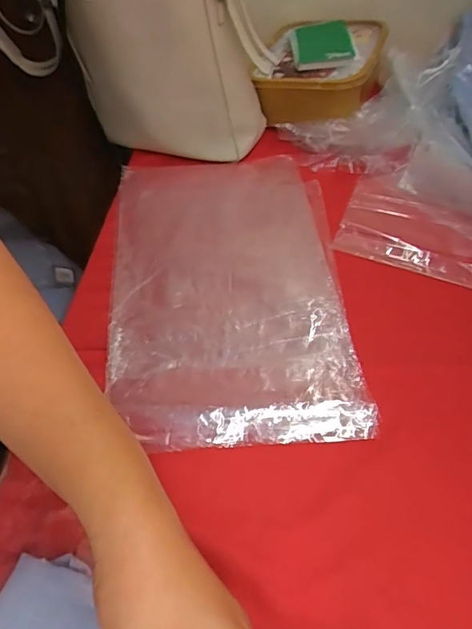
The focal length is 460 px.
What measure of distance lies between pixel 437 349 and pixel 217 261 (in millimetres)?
248

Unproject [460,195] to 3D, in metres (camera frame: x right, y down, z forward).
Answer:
(0.266, -0.141, 0.545)

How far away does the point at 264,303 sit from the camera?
47.6cm

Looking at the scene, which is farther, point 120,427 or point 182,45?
point 182,45

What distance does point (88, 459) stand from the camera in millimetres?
252

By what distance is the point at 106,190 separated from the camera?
37.66 inches

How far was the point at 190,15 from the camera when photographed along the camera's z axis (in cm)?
48.1

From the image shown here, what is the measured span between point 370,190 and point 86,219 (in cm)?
66.6

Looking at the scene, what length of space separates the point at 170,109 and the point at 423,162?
330 millimetres

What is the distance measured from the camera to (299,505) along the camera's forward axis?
362mm

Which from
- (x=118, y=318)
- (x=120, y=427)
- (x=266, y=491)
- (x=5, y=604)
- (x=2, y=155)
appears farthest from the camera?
(x=2, y=155)

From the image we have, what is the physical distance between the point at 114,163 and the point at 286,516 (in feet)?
2.48

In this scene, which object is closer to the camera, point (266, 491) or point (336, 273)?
point (266, 491)

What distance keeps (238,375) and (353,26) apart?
630 millimetres

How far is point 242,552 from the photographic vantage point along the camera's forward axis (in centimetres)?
34.6

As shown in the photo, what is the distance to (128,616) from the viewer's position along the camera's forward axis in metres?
0.22

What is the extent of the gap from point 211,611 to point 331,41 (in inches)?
30.42

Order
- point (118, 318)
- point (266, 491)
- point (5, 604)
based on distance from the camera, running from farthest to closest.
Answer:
point (118, 318) → point (266, 491) → point (5, 604)

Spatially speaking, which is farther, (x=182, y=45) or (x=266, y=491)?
(x=182, y=45)

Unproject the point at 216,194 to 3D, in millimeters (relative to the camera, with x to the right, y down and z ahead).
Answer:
(-26, -158, 606)

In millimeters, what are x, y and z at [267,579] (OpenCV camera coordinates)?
(23, 192, 333)

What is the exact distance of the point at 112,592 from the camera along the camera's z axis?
22.7cm

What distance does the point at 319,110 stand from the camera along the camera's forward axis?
0.64m
